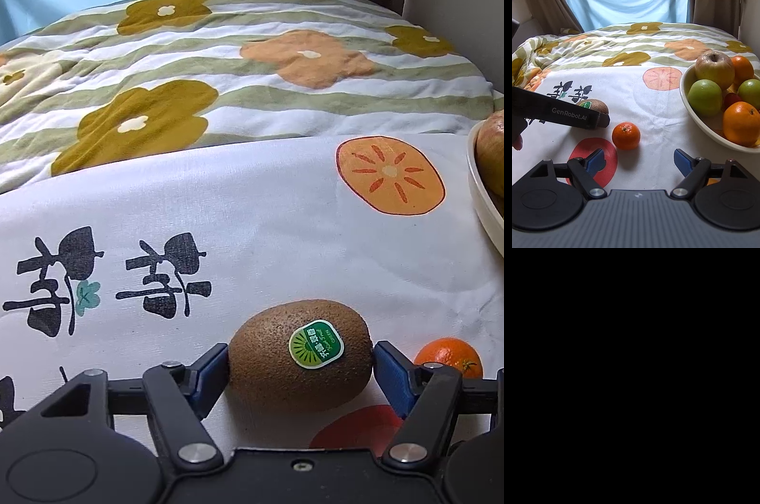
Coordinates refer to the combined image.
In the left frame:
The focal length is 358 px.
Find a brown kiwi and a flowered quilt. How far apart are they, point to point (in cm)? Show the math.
Brown kiwi: at (302, 362), depth ≈ 12.9 cm
Flowered quilt: at (212, 71), depth ≈ 59.3 cm
Offset in the image plane ≈ 44.7 cm
Depth offset = 59.3 - 12.9 = 46.4 cm
Distance = √(offset in the image plane² + depth offset²) = √(44.7² + 46.4²) = 64.4 cm
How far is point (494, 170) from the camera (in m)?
0.221
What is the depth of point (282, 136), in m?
0.511
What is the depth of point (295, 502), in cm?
5.0
